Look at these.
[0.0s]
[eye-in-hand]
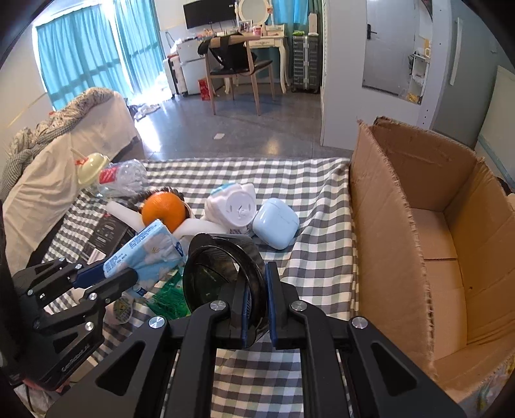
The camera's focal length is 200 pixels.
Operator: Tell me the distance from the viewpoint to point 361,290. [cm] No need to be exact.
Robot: 16
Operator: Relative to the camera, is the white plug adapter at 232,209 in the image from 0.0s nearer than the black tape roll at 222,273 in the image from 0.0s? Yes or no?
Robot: no
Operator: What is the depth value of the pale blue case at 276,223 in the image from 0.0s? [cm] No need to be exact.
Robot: 21
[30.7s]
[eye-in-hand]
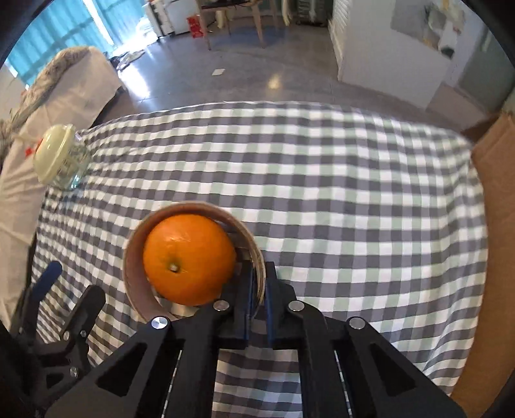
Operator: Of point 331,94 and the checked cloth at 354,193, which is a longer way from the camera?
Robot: point 331,94
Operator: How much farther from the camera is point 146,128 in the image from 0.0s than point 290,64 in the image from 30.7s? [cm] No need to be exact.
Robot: 82
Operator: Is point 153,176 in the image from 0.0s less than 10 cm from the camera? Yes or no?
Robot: no
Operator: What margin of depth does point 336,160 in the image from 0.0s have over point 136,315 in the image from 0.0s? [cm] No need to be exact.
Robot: 8
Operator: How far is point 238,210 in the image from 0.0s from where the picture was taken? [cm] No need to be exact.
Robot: 20
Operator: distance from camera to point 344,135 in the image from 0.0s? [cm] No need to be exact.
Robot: 108
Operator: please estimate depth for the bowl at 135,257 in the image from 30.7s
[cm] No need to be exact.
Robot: 11
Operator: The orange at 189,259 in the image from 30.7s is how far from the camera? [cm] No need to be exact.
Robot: 9
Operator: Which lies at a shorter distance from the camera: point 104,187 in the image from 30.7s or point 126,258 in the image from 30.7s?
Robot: point 126,258 in the image from 30.7s
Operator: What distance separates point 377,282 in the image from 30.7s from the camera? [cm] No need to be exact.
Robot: 11
